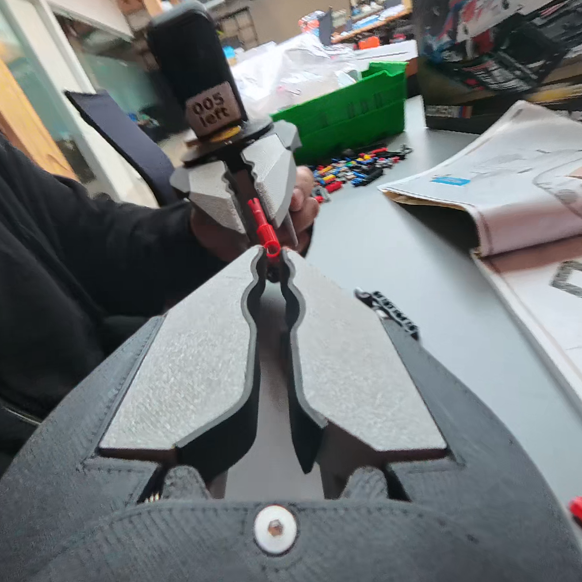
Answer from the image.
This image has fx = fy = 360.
**Need the closer of the green bin located at x=350, y=117 and the surface at x=232, y=420 to the camera. Format: JSON**
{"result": "surface at x=232, y=420"}

**I'm checking: the grey table located at x=423, y=264 further than 7 in from the camera? Format: JSON**
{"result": true}

**Give me the depth of the surface at x=434, y=374. (Unit: inches) Format: JSON**
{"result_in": 3.2}

**How far does the camera sit from the surface at x=549, y=204, in inches? Format: JSON**
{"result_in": 9.9}

**Depth reading at the surface at x=3, y=9, in inches? Format: JSON**
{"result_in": 133.2}

**Camera distance of the surface at x=226, y=134, in inches? Format: JSON**
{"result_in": 10.6}

